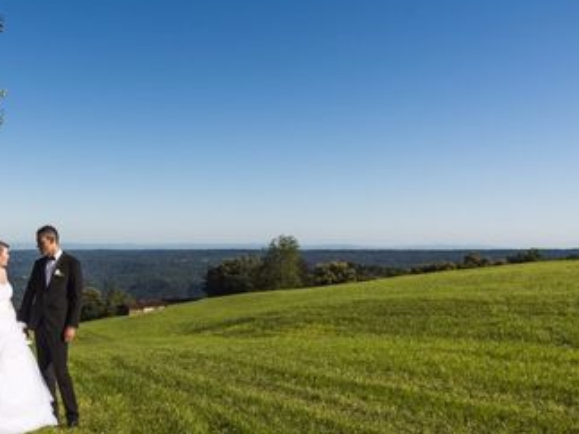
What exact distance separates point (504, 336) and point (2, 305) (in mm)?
17701

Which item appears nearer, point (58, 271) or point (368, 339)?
point (58, 271)

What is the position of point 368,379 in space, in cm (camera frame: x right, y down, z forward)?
(183, 388, 1496)

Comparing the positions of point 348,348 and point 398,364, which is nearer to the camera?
point 398,364

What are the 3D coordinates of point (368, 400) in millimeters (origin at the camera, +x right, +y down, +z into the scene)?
(1546, 3738, 12750)

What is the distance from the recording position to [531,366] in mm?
16179

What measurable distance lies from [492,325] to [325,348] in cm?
727

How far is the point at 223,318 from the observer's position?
47.1 metres

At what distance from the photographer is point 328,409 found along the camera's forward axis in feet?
38.9

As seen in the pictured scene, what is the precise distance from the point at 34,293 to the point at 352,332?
19.3m

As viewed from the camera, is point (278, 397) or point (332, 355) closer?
point (278, 397)

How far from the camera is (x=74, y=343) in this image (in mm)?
45273

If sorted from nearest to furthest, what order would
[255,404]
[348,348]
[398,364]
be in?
[255,404] < [398,364] < [348,348]

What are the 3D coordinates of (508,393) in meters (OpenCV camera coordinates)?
(4.55, 3.66, 13.43)

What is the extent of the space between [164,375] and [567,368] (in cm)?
1048

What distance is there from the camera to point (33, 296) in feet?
34.3

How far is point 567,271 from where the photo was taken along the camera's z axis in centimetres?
4295

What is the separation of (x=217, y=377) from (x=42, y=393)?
6.78 meters

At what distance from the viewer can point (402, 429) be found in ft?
34.2

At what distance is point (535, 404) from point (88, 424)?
8.55 m

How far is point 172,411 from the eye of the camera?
1145 cm

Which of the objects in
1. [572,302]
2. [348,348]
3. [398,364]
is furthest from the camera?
[572,302]

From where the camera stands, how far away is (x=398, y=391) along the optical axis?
13390 millimetres
